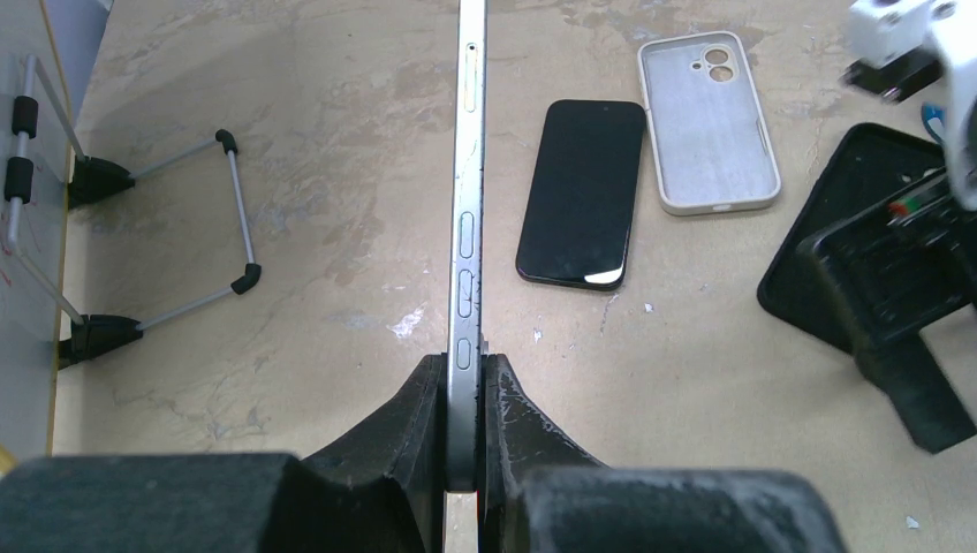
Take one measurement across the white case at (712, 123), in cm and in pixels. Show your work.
True size ≈ 7.8 cm
Edges: (649, 134), (762, 115)
Apparent size = √((762 − 649)² + (134 − 115)²) = 115 px
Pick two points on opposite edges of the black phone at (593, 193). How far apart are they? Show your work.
True size ≈ 7.1 cm
Edges: (532, 184), (635, 200)
Apparent size = √((635 − 532)² + (200 − 184)²) = 104 px
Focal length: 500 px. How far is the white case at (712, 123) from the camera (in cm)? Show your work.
Distance from the camera = focal length × true size ÷ apparent size = 500 × 7.8 ÷ 115 = 33.9 cm
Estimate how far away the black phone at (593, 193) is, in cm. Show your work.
Distance from the camera = focal length × true size ÷ apparent size = 500 × 7.1 ÷ 104 = 34.1 cm
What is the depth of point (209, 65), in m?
0.475
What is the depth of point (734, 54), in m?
0.370
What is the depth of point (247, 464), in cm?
3.4
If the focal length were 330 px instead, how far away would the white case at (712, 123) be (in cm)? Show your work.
Distance from the camera = focal length × true size ÷ apparent size = 330 × 7.8 ÷ 115 = 22.4 cm
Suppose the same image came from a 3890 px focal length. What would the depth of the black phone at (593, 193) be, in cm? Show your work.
Distance from the camera = focal length × true size ÷ apparent size = 3890 × 7.1 ÷ 104 = 265.6 cm
